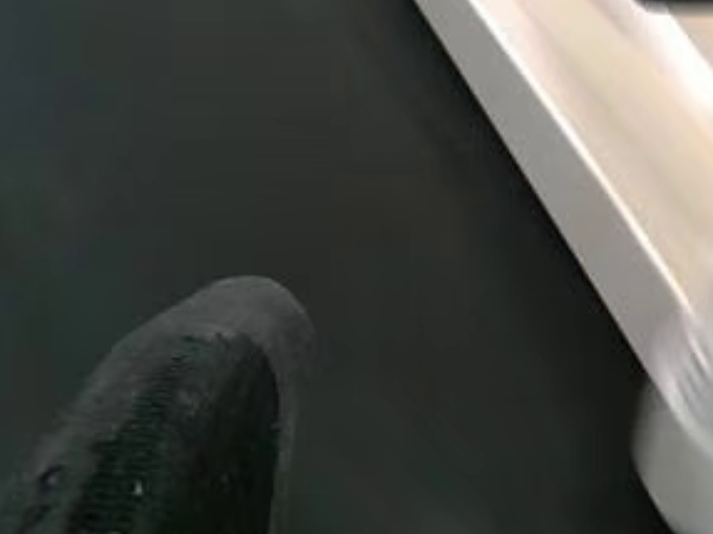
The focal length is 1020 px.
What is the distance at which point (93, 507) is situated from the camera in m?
0.07

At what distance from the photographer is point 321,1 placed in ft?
1.59

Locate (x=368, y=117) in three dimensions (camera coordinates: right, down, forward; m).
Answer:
(0.005, -0.060, 0.408)

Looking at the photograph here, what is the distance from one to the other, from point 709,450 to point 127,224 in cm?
20.6

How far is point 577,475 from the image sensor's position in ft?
0.89

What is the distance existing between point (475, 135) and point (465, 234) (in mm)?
64

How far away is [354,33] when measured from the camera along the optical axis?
1.515ft

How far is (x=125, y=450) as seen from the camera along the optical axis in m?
0.07

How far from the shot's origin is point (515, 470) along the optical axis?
0.27m

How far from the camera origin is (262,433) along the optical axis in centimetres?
8.6

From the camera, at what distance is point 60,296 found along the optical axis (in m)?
0.32

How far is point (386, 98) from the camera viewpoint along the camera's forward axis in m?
0.42

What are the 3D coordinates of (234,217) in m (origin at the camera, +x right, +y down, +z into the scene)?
(-0.041, -0.017, 0.357)

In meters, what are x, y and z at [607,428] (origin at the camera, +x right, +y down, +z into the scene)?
(0.071, 0.046, 0.284)
